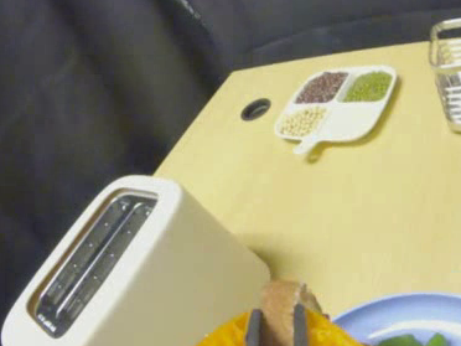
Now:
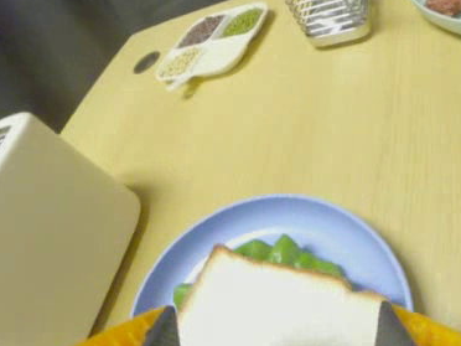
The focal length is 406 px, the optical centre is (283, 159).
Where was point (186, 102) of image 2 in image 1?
[311, 166]
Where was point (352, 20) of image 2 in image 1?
out of view
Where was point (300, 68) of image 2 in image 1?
[436, 151]
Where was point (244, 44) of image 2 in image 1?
[376, 113]
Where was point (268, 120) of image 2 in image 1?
[409, 203]
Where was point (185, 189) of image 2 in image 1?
[318, 263]
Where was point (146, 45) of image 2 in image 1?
[253, 88]
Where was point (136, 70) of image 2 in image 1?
[245, 115]
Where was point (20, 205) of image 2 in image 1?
[165, 284]
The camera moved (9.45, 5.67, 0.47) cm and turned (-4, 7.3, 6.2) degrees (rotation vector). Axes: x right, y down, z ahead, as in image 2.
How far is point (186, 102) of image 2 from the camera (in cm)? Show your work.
In image 1: (311, 166)
Lens distortion: too large to triangulate
Depth ≈ 50.3 cm
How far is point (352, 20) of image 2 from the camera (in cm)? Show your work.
In image 1: out of view, so can't triangulate
Depth ≈ 40.8 cm
